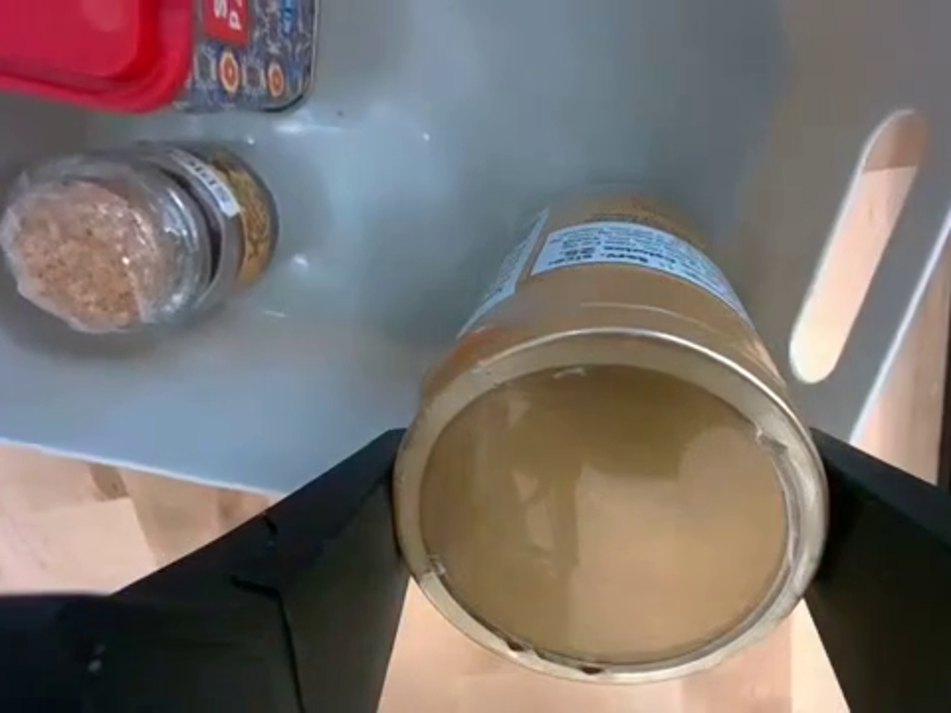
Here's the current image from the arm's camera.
the tan jar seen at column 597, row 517 side-to-side offset relative to the gripper - Left: 0.3 centimeters
the tan jar distance from viewpoint - 8.7 centimeters
